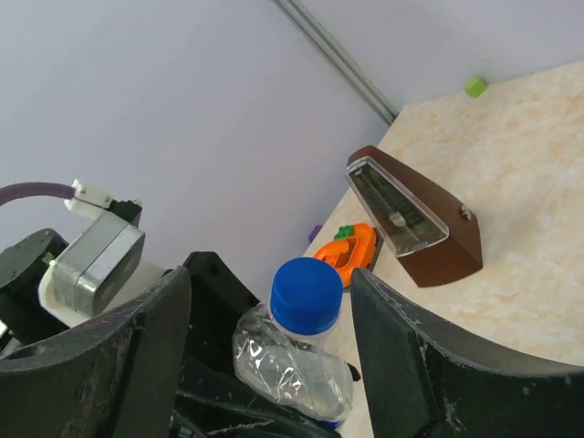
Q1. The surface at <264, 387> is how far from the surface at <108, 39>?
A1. I'd say 733 millimeters.

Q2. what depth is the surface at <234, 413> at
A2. Around 210 millimeters.

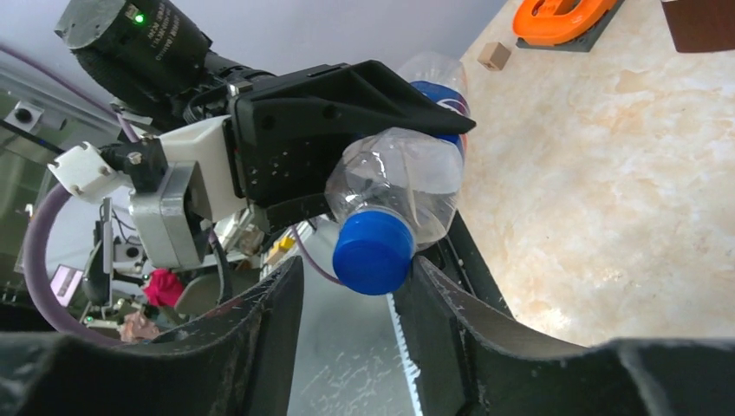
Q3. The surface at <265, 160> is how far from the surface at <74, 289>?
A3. I'd say 3815 millimeters.

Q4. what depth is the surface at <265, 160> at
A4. Around 206 millimeters.

